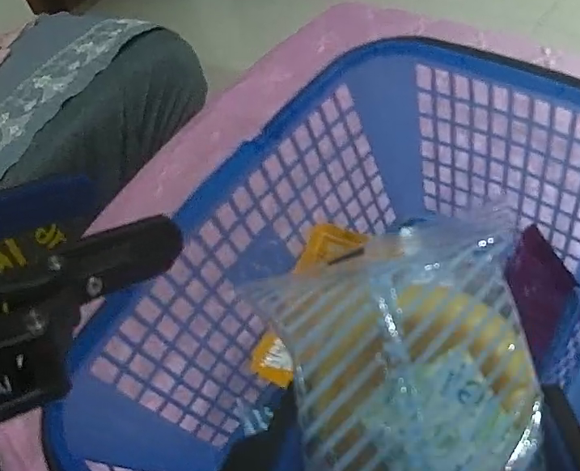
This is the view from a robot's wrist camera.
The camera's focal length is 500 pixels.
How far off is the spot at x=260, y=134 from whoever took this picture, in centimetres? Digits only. 22.7
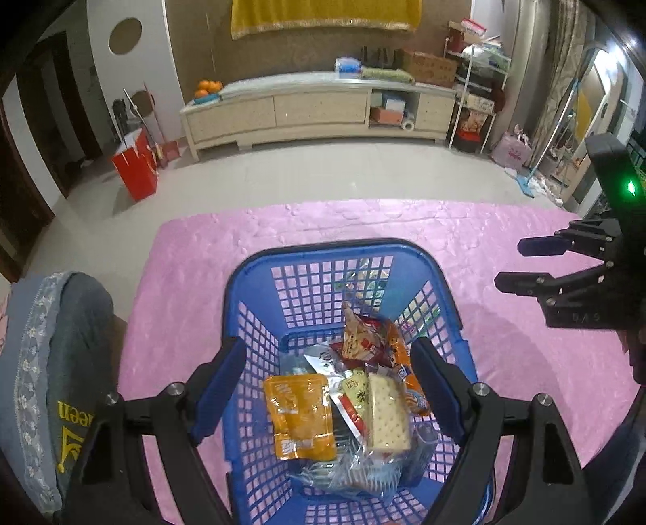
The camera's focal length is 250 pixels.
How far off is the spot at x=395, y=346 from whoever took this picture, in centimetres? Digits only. 22.4
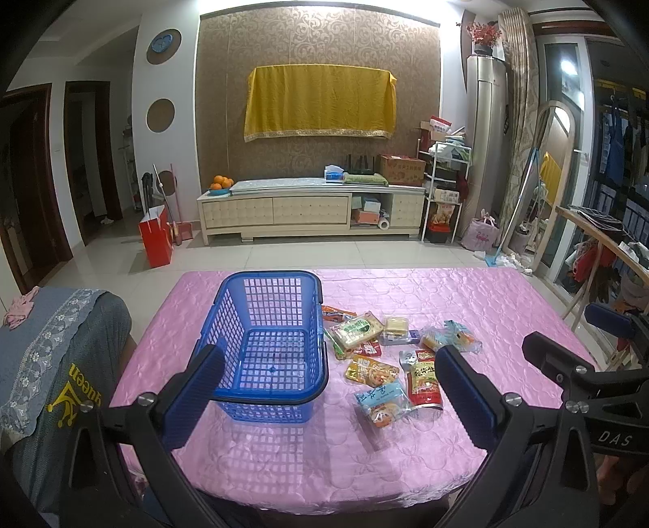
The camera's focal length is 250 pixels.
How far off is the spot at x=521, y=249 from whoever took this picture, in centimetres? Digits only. 178.5
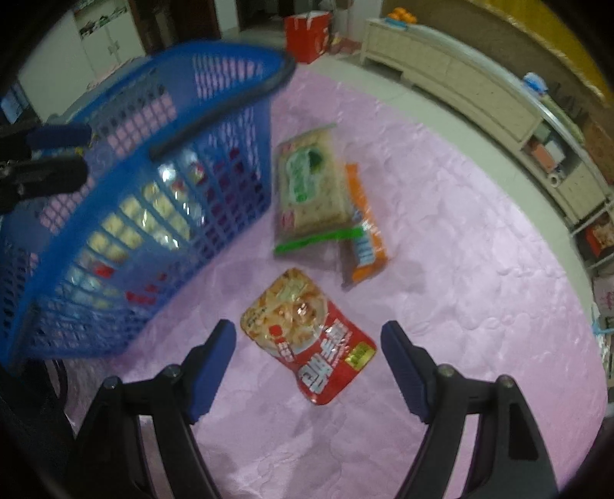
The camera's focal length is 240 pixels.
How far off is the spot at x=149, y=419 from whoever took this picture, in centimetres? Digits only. 11.9
